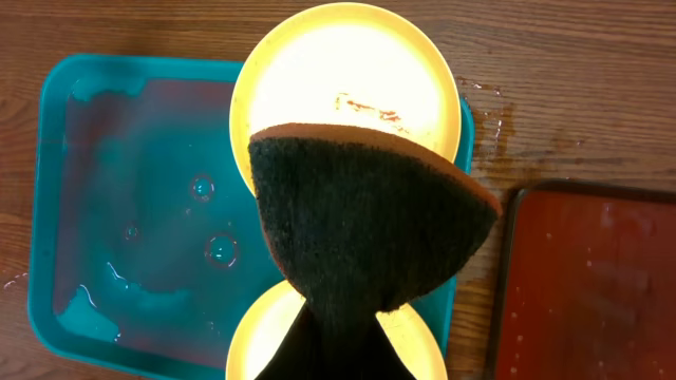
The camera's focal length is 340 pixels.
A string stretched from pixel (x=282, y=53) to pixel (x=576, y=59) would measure 0.24 metres.
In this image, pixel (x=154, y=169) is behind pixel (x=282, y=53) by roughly 0.05 metres.
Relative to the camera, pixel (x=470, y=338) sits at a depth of 0.29 metres.
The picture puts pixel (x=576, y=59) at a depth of 0.27 metres.
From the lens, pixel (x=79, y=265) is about 0.35 metres away.
